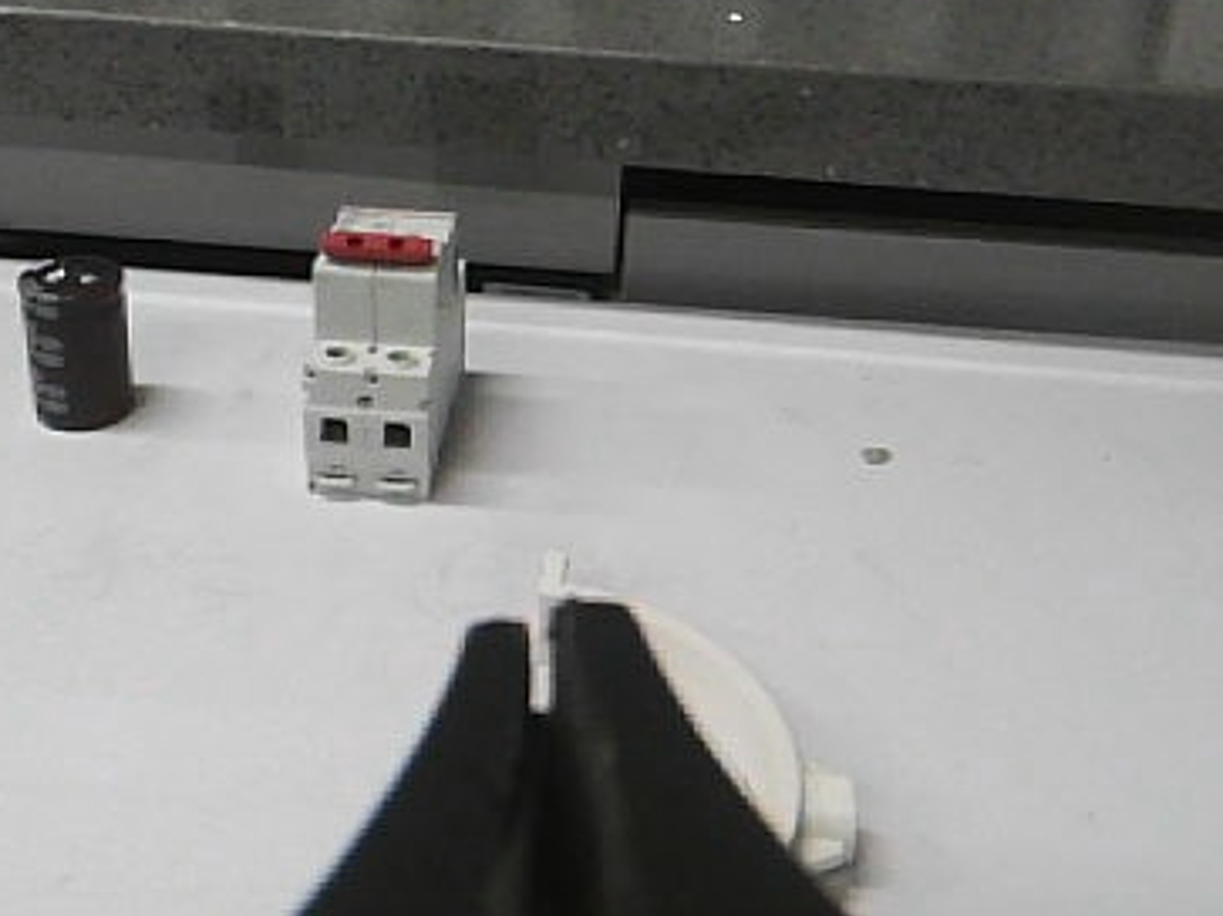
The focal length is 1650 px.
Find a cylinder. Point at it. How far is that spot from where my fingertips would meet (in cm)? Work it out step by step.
Where the fingertips would meet: pixel (580, 742), depth ≈ 11.7 cm
Cylinder: pixel (72, 294), depth ≈ 49.2 cm
Forward = object depth - fingertip depth = 49.2 - 11.7 = 37.5 cm
Right of the fingertips ≈ -14.1 cm
Down from the fingertips ≈ -3.0 cm
Straight-line distance = √(forward² + right² + down²) = √(37.5² + (-14.1)² + (-3.0)²) = 40.2 cm
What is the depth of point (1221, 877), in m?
0.362
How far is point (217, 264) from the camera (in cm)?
61.9
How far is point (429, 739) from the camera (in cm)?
9.4
